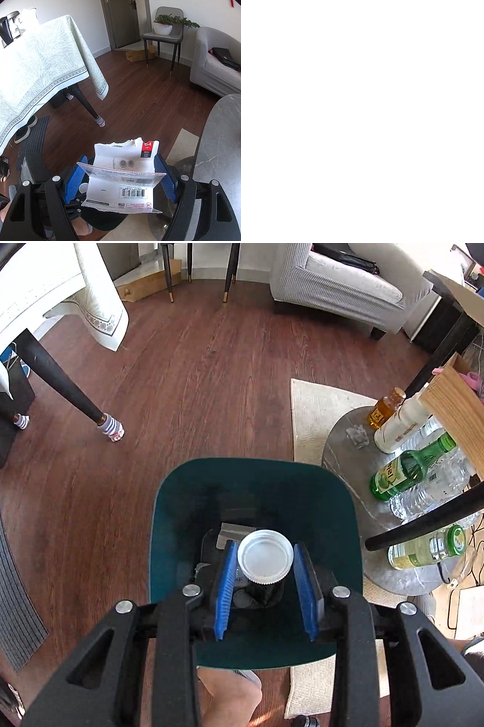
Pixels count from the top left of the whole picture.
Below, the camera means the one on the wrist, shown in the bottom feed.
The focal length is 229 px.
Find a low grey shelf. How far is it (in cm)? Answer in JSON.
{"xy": [345, 451], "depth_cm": 46.3}
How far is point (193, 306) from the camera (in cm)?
83.3
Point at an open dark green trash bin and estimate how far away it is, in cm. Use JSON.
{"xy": [177, 496], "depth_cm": 26.5}
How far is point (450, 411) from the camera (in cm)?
22.7
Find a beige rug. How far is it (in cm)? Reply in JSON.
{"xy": [312, 410], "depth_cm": 65.9}
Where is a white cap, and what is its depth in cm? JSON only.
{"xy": [265, 555], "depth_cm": 12.3}
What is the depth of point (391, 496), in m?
0.409
